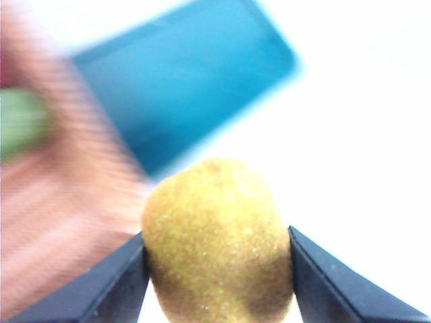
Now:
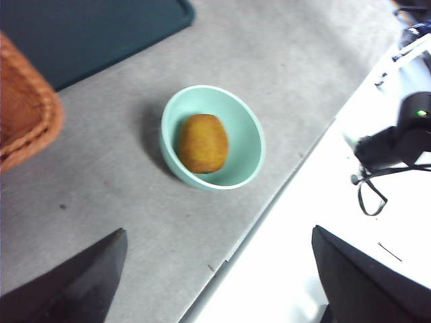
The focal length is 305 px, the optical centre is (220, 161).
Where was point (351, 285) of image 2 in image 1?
on the gripper
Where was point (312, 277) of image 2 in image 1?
out of view
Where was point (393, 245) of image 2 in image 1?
out of view
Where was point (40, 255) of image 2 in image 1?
out of view
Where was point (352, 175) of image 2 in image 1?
out of view
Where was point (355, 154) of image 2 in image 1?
out of view
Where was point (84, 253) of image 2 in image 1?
on the gripper
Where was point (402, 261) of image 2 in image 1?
out of view
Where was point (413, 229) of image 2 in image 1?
out of view
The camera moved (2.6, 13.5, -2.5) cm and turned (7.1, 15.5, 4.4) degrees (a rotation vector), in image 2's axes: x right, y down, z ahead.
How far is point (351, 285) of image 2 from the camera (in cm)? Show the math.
Match in image 1: it moves with the camera, so can't triangulate
Estimated depth ≈ 9.1 cm
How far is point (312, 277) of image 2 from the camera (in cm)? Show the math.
Match in image 1: out of view, so can't triangulate
Estimated depth ≈ 38.5 cm
